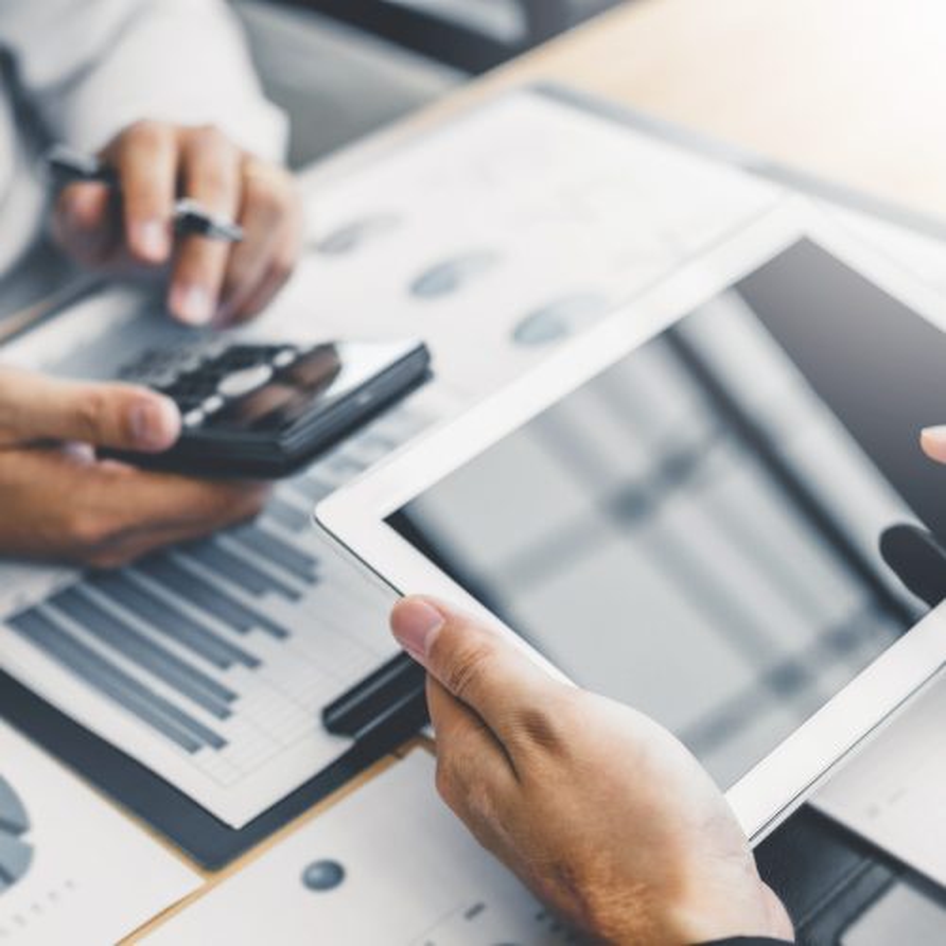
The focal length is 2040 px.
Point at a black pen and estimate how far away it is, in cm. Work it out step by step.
Pixel: (106, 175)
Edge pixels: (46, 154), (241, 239)
Size in the image = sqrt((241 - 46)^2 + (239 - 154)^2) = 213 px
Actual size: about 9.4 cm
Depth = focal length * actual size / size in the image = 2040 * 9.4 / 213 = 90.0 cm
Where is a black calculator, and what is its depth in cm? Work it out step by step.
Pixel: (269, 402)
Edge pixels: (110, 455), (428, 375)
Size in the image = sqrt((428 - 110)^2 + (455 - 375)^2) = 328 px
Actual size: about 12.2 cm
Depth = focal length * actual size / size in the image = 2040 * 12.2 / 328 = 75.9 cm
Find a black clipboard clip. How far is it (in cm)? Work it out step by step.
Pixel: (379, 700)
Edge pixels: (326, 727), (424, 678)
Size in the image = sqrt((424 - 326)^2 + (727 - 678)^2) = 110 px
Actual size: about 3.8 cm
Depth = focal length * actual size / size in the image = 2040 * 3.8 / 110 = 70.5 cm
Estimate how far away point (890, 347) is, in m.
0.708
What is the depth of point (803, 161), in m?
0.910
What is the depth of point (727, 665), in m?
0.648
